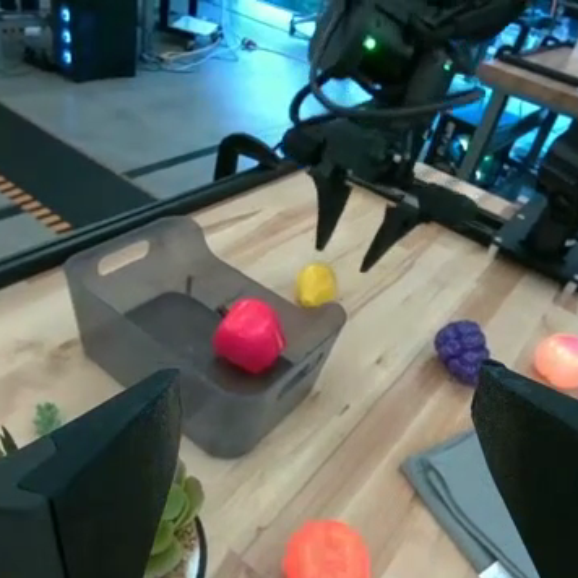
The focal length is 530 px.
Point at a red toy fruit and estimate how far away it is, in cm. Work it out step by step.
Location: (247, 335)
Edges: (222, 318), (281, 352)
Apparent size = √((281 − 222)² + (352 − 318)²) = 68 px
Real size ≈ 5.7 cm
Depth = focal length × real size ÷ apparent size = 530 × 5.7 ÷ 68 = 44.4 cm
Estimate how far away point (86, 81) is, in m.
3.624
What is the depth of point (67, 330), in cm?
46.2
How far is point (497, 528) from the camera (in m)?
0.368
